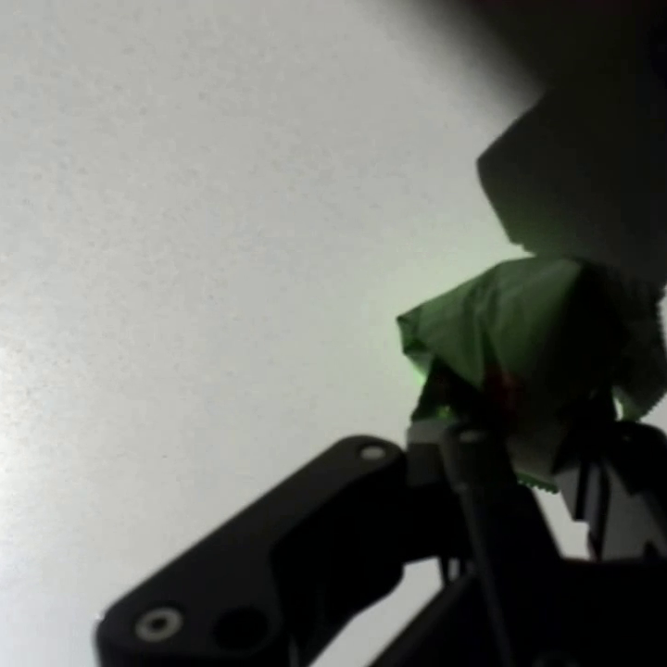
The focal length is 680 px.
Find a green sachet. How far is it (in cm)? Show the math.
Location: (542, 332)
Edge pixels: (478, 398), (634, 280)
Apparent size = sqrt((634 - 478)**2 + (398 - 280)**2) = 196 px
Physical size ~ 4.0 cm
Distance from the camera = focal length * physical size / apparent size = 680 * 4.0 / 196 = 13.9 cm
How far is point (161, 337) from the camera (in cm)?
18.7
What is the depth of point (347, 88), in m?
0.144
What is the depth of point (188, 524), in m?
0.255
